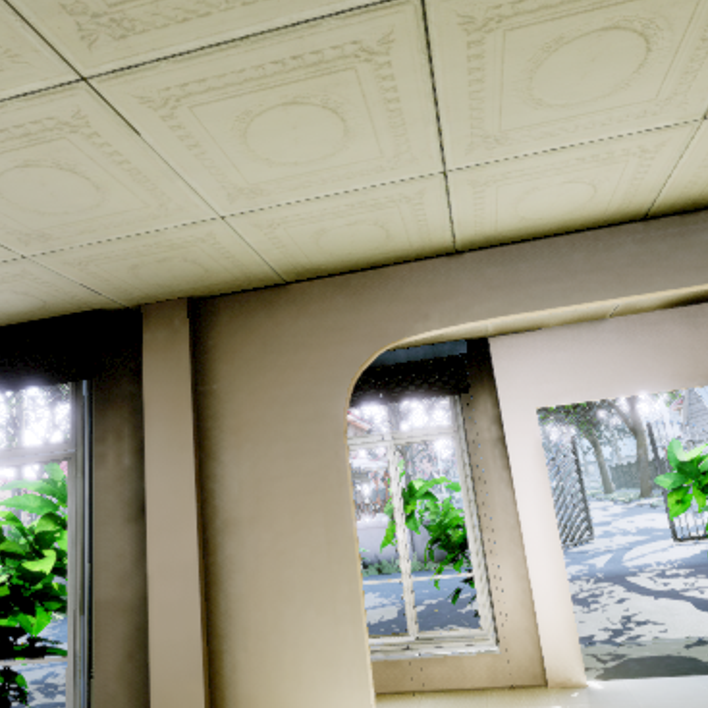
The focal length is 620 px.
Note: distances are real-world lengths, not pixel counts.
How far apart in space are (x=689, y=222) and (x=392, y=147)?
1849mm

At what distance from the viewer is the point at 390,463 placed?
17.8 feet

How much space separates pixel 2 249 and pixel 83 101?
1.25 meters

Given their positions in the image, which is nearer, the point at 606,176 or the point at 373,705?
the point at 606,176

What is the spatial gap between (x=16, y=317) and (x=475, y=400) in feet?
11.7

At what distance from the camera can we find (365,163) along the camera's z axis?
242 cm

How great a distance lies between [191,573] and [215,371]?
3.65 ft

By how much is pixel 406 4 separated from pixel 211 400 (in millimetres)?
2487

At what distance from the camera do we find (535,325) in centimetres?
518

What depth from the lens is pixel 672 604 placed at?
8.77 metres

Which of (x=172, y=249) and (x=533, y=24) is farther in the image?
(x=172, y=249)

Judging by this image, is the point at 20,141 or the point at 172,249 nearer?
the point at 20,141

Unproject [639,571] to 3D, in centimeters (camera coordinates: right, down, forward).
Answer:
(531, 405, 1177)

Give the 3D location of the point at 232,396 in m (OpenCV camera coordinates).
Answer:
(-0.71, 0.24, 3.56)

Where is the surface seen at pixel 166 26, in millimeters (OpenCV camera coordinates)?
(-504, -881, 1617)

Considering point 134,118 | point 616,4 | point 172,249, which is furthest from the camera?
point 172,249

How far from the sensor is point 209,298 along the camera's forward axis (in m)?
3.72

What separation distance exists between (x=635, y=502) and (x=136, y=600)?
36.5 metres

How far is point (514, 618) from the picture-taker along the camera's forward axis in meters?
4.97

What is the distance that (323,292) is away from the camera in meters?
3.58

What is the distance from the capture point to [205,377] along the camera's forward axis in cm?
362

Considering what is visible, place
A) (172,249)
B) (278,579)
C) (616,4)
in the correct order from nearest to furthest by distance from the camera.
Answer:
1. (616,4)
2. (172,249)
3. (278,579)

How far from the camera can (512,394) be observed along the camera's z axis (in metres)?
5.26
